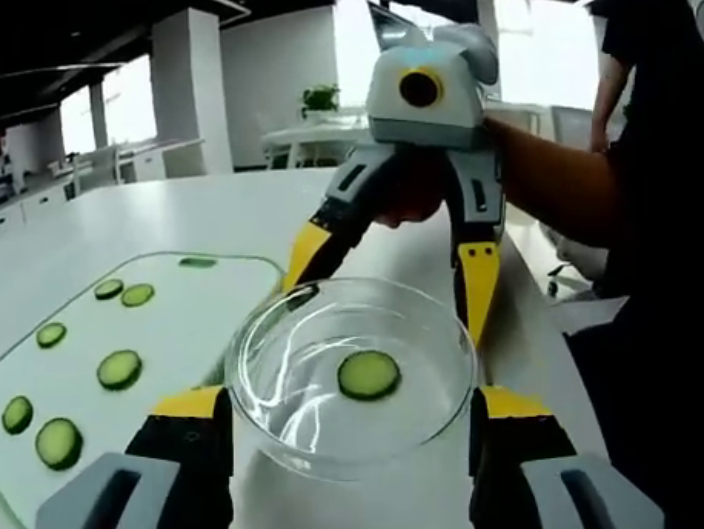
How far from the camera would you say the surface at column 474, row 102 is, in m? Depth: 0.169 m.
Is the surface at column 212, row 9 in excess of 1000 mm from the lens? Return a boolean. True
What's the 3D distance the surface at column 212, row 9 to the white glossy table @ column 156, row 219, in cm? Roughly 475.6 cm.
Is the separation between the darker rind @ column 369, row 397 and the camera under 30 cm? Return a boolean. True
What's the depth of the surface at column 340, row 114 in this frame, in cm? Roughly 274.4 cm from the viewpoint.
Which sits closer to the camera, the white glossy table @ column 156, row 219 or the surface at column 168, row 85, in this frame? Closer: the white glossy table @ column 156, row 219
